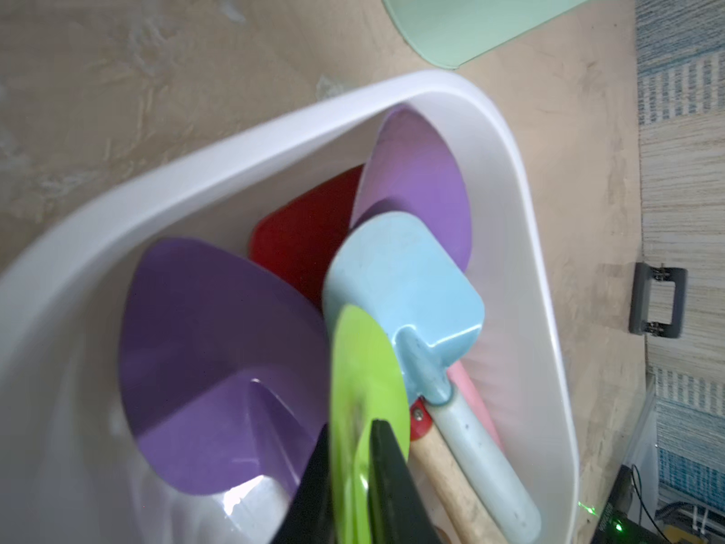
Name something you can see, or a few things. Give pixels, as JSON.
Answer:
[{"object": "green shovel", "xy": [361, 368]}]

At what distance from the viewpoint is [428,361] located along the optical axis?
135mm

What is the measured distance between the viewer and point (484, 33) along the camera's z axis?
0.496 feet

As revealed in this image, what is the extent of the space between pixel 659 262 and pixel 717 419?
0.963 ft

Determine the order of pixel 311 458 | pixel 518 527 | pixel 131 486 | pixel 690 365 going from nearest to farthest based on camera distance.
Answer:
1. pixel 311 458
2. pixel 131 486
3. pixel 518 527
4. pixel 690 365

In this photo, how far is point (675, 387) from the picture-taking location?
597 mm

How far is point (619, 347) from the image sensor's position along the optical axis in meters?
0.456

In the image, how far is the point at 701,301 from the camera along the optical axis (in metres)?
0.521

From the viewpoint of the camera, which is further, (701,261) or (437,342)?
(701,261)

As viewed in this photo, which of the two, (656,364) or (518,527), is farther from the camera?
(656,364)

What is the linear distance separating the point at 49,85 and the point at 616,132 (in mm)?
528

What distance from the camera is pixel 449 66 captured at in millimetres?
180

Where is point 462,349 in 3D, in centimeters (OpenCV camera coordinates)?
(4.7, 3.4, 14.3)

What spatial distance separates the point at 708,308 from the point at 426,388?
671mm

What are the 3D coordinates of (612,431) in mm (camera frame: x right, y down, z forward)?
(366, 218, 455)

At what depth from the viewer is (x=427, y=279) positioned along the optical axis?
0.128m

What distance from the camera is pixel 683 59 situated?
1.415ft

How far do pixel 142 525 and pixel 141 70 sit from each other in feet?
0.468
